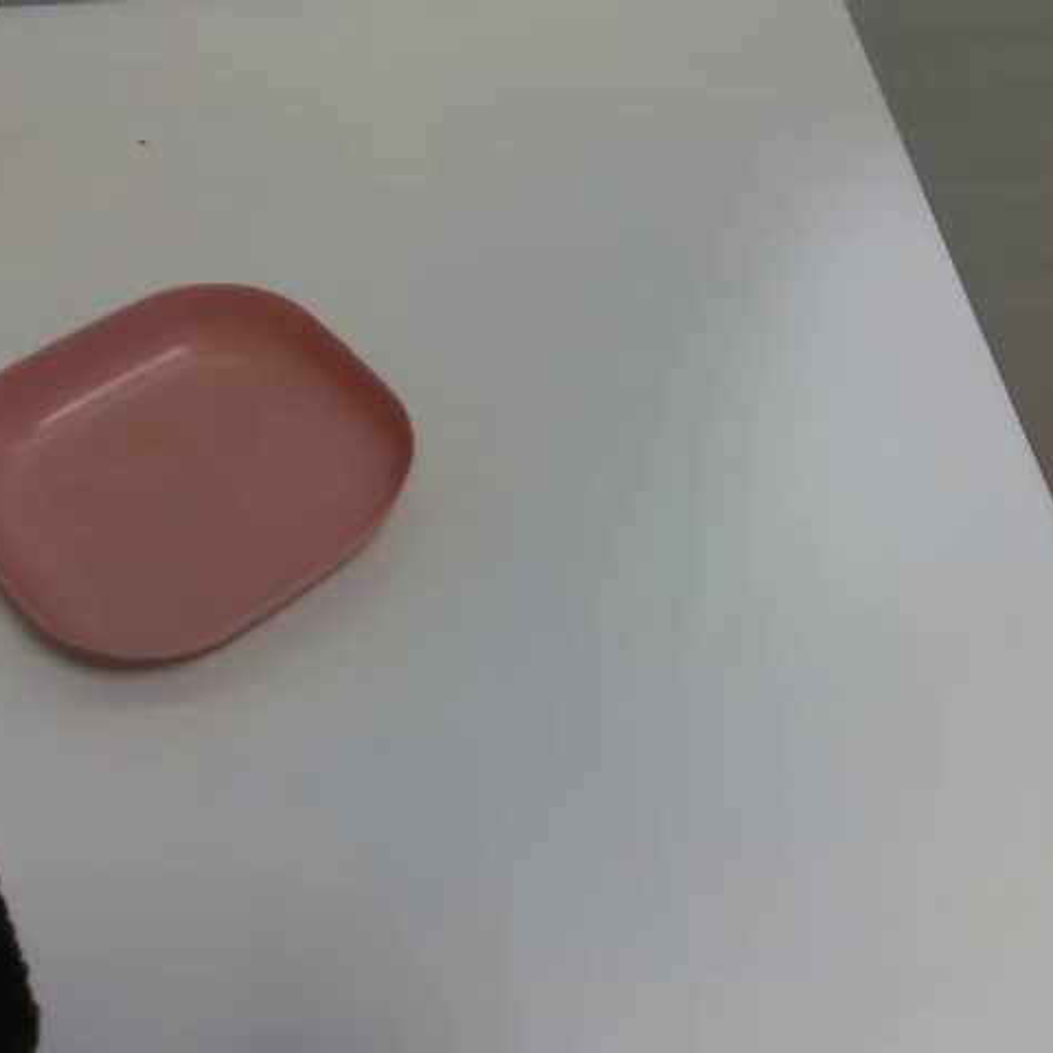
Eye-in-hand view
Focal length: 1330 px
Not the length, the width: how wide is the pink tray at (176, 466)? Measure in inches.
5.5 in
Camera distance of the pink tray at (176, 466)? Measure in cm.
47.0 cm
